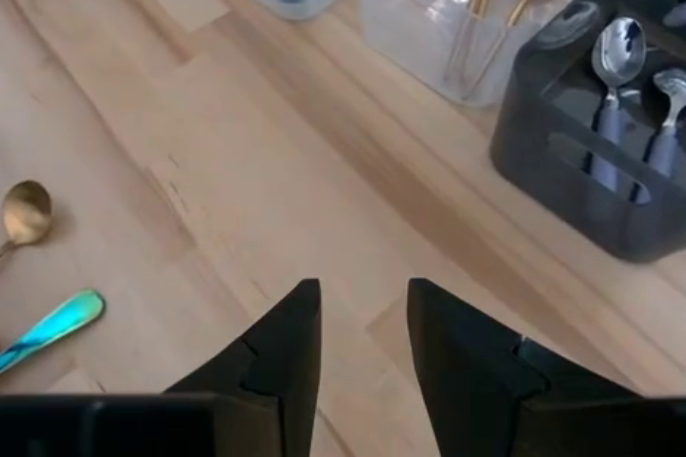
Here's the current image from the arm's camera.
**If the image were rotated 180 degrees, which side of the gold spoon at (27, 203) would the silver spoon at (619, 51) be on, left or right?**
left

**Would pushing the silver spoon at (619, 51) toward the gold spoon at (27, 203) send it rightward in this image?**
no

**With the gripper at the image centre, which of its sides is more likely to bump the teal handle at (78, 313), left or right?**
left

